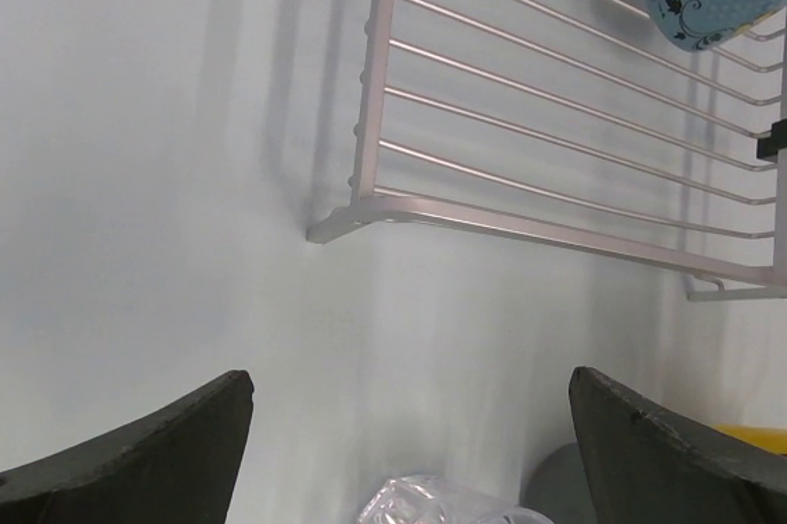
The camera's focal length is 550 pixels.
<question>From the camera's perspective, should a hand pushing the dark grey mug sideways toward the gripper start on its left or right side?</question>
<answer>right</answer>
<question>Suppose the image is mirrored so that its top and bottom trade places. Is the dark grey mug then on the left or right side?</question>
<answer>right</answer>
